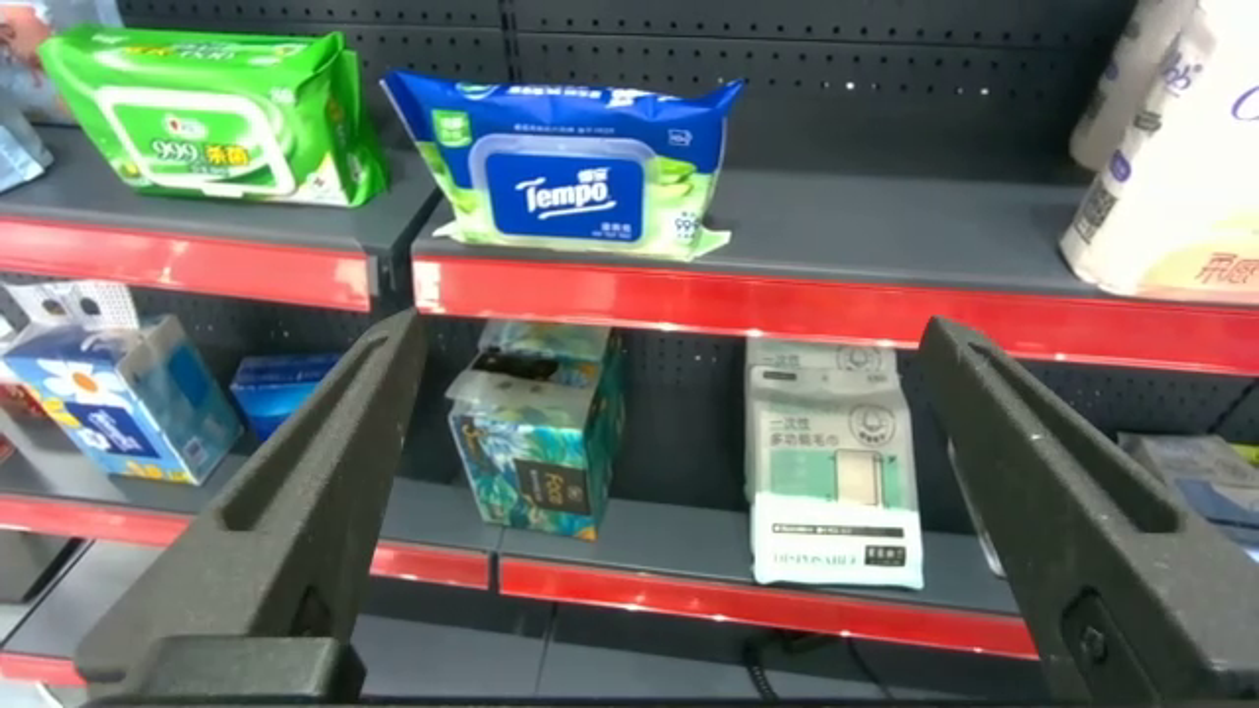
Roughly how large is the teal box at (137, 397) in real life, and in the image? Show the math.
Real span ≈ 20.6 cm
Edge pixels: (77, 324), (205, 478)
Span in pixels = sqrt((205 - 77)^2 + (478 - 324)^2) = 200 px
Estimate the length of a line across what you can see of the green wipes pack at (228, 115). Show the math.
Real span ≈ 19.4 cm
Edge pixels: (73, 111), (366, 120)
Span in pixels = sqrt((366 - 73)^2 + (120 - 111)^2) = 293 px
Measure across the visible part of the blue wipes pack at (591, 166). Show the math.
Real span ≈ 18.0 cm
Edge pixels: (425, 161), (716, 171)
Span in pixels = sqrt((716 - 425)^2 + (171 - 161)^2) = 291 px
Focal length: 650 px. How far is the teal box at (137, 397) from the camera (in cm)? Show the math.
Depth = focal length * real span / span in pixels = 650 * 20.6 / 200 = 67.0 cm
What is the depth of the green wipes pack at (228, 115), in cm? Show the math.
Depth = focal length * real span / span in pixels = 650 * 19.4 / 293 = 43.0 cm
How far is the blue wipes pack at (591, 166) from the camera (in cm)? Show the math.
Depth = focal length * real span / span in pixels = 650 * 18.0 / 291 = 40.2 cm
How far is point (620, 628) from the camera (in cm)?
98.5
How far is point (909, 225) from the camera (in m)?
0.46
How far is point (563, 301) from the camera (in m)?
0.43
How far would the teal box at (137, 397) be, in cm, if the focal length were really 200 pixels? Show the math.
Depth = focal length * real span / span in pixels = 200 * 20.6 / 200 = 20.6 cm
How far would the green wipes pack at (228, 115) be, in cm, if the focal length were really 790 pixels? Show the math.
Depth = focal length * real span / span in pixels = 790 * 19.4 / 293 = 52.3 cm
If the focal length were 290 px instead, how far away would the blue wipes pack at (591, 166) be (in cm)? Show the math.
Depth = focal length * real span / span in pixels = 290 * 18.0 / 291 = 17.9 cm
